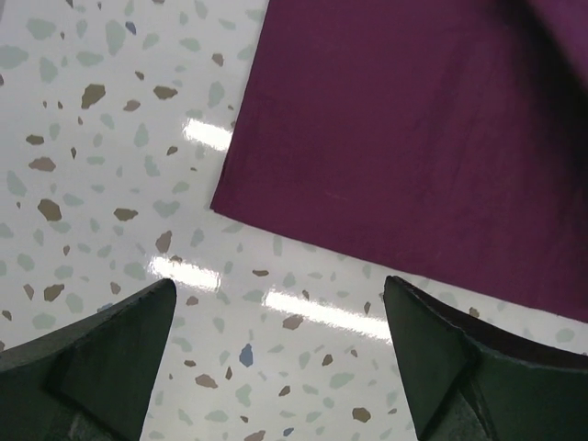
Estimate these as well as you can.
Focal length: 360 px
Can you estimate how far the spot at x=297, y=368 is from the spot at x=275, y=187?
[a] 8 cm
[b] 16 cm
b

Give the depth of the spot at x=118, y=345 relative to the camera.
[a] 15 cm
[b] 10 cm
b

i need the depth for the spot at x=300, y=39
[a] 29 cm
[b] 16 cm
a

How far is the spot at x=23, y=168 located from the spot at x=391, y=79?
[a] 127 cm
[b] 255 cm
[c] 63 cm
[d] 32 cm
d

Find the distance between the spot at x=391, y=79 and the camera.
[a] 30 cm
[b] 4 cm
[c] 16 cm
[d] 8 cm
a

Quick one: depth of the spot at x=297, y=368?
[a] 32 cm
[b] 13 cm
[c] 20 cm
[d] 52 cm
a

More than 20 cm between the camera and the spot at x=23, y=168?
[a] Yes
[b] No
a

